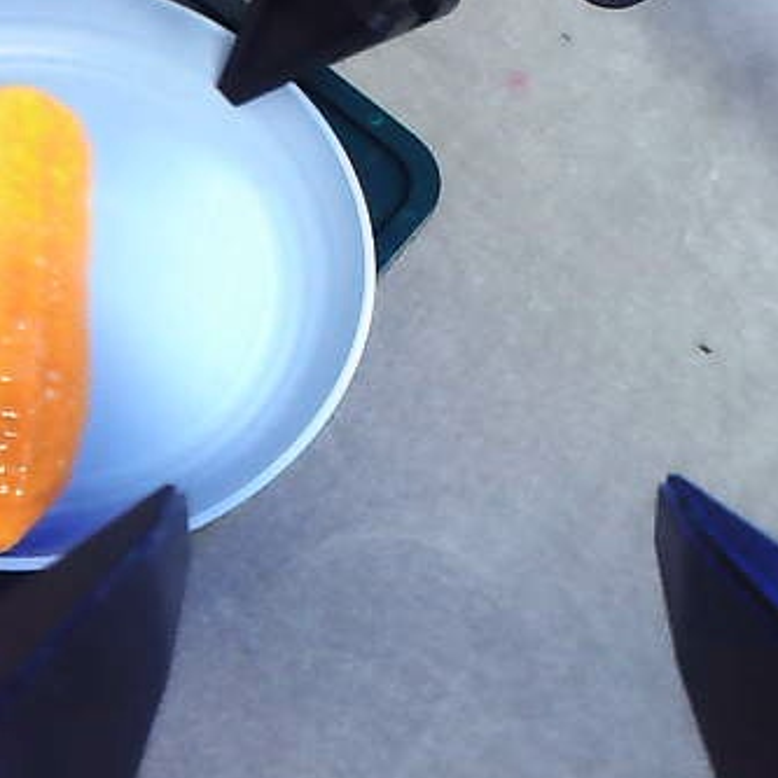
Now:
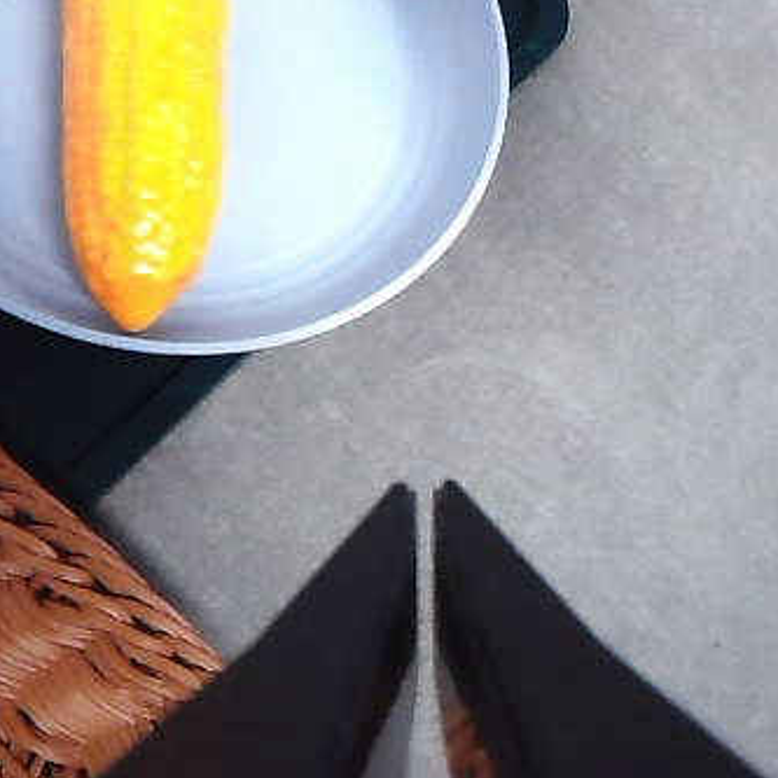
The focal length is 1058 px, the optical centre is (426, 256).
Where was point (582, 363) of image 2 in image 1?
[483, 523]
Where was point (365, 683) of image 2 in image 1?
on the gripper
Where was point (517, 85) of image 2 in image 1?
[393, 254]
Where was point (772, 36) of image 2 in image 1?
[644, 174]
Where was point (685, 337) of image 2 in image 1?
[586, 484]
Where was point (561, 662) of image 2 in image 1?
on the gripper
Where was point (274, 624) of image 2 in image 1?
on the gripper
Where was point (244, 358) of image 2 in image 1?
hidden
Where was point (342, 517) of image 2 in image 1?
[240, 720]
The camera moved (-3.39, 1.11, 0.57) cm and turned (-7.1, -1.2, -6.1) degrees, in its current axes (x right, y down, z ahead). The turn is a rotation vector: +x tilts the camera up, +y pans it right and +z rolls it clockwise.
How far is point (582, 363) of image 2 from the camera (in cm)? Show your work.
Same point in image 1: (483, 523)
Lens distortion: small
Without the rotation = (483, 523) rotated by (7.1, 1.2, 6.1) degrees = (482, 393)
Shift in x = 482 - 582 = -100 px
Pixels from centre = 482 - 426 = 56 px
Depth = (focal length * move right - pixels from centre * move ahead) / shift = (1058 * (-3.39) - 56 * 0.57) / (-100) = (-3586.62 - 31.92) / (-100) = -3618.54 / (-100) = 36.2 cm
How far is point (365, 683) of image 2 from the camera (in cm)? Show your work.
Same point in image 1: it moves with the camera, so can't triangulate
Depth ~ 8.2 cm
